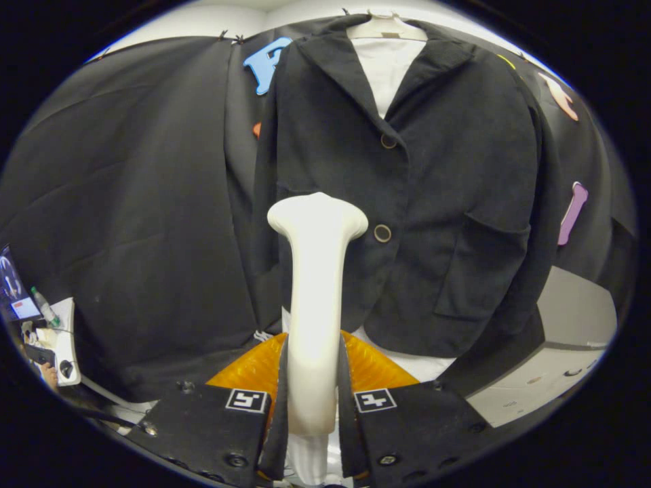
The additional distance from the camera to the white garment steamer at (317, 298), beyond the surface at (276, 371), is 3.6 centimeters.
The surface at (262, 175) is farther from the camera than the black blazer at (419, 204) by 14.0 centimeters.
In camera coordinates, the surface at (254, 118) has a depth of 71.9 centimeters.
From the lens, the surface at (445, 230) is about 21.6 centimeters away.
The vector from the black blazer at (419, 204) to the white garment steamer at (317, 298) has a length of 17.2 centimeters.
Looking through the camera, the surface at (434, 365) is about 26.6 centimeters away.
